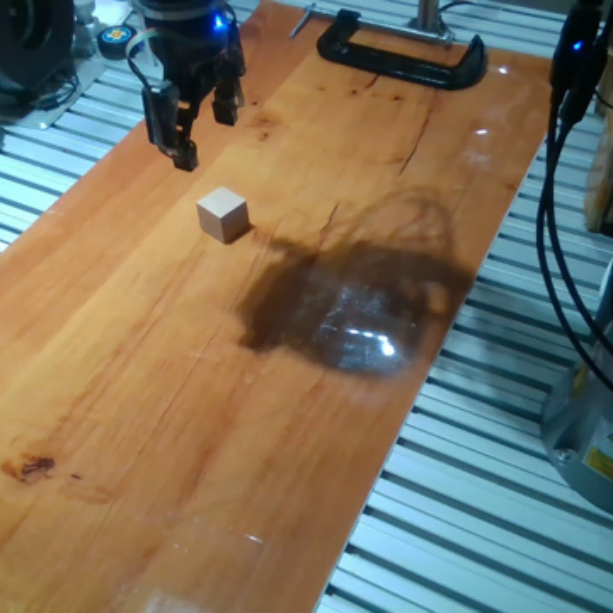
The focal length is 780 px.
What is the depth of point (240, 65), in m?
0.836
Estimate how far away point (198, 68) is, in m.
0.769
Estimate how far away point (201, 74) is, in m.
0.776
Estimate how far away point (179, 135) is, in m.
0.780
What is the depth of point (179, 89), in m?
0.753
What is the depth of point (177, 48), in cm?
72.4
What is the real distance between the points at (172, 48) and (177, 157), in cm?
11.5
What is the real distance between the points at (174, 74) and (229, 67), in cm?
11.7
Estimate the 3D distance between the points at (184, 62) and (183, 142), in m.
0.082
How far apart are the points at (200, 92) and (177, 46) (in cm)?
5.8
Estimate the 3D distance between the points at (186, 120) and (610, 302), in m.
0.439
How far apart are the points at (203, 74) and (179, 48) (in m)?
0.057
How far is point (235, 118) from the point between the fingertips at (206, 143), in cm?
4.6
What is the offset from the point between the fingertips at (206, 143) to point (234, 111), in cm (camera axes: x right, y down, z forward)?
2.9, -3.7, 0.8
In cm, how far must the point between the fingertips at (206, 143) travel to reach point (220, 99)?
5.2
